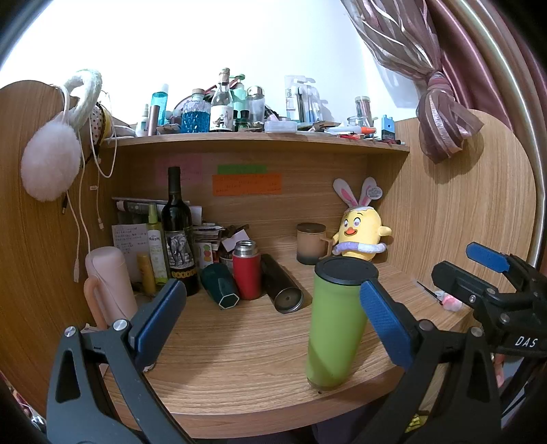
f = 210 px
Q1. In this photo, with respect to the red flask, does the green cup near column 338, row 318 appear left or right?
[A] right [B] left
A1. A

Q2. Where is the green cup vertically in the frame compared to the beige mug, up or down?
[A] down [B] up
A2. A

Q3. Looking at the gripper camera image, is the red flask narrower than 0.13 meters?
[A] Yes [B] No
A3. A

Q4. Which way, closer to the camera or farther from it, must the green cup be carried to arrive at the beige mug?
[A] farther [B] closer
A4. A

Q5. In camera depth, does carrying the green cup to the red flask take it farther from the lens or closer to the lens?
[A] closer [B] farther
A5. B

